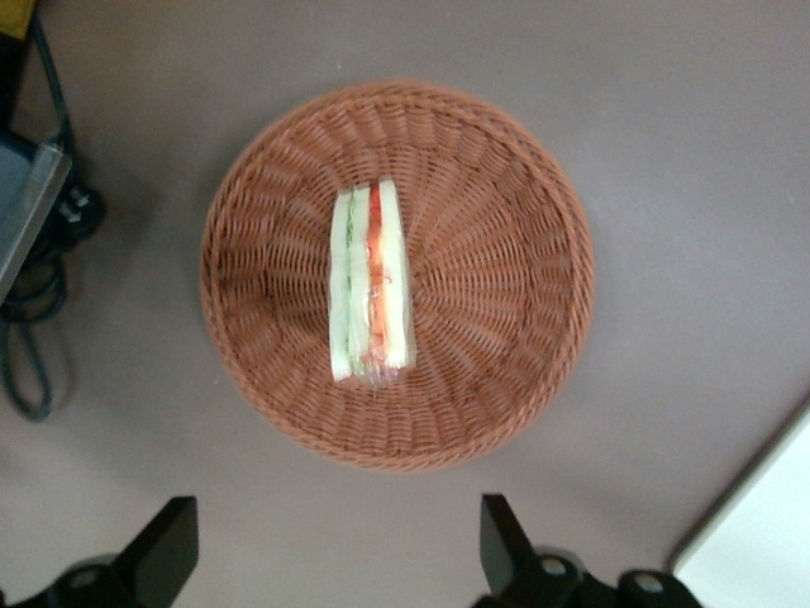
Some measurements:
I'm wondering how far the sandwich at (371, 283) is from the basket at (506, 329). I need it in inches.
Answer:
5.5 in
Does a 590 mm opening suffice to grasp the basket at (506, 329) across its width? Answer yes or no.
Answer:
Yes
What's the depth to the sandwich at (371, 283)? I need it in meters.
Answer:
0.324 m
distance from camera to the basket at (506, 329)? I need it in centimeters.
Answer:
40.9 cm
